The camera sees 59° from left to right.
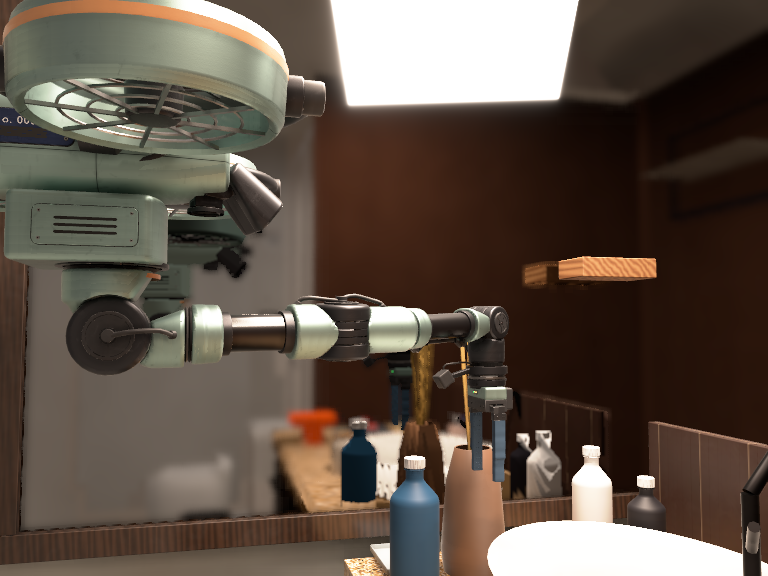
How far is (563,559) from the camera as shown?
1.171 meters

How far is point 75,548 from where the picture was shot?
1.208 m

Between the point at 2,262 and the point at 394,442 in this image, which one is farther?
the point at 394,442

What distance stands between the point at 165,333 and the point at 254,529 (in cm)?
63.0

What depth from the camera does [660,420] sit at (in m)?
1.529

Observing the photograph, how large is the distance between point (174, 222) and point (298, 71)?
0.397 meters

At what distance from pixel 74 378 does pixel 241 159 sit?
0.541m

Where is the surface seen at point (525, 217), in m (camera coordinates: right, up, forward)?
(0.310, 0.154, 1.477)

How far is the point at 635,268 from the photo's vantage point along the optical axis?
138.4 cm

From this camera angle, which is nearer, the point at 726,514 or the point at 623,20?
the point at 726,514

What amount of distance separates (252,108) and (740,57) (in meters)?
1.490

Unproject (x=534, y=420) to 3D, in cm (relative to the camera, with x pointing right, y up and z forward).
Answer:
(32.5, -28.6, 145.4)

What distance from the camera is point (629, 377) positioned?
4.975 feet

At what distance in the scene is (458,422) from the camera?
1.412m

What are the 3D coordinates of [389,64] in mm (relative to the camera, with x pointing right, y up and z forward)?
(12, 471, 1420)

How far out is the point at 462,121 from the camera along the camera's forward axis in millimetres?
1453

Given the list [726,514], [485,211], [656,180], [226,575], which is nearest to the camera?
[726,514]

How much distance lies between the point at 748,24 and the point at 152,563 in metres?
1.817

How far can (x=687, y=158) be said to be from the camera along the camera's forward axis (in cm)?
158.7

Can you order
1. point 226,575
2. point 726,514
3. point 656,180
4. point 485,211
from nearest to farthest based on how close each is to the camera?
1. point 726,514
2. point 226,575
3. point 485,211
4. point 656,180

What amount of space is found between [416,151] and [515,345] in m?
0.466

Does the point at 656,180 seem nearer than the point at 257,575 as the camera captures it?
No

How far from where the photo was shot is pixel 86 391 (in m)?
1.241
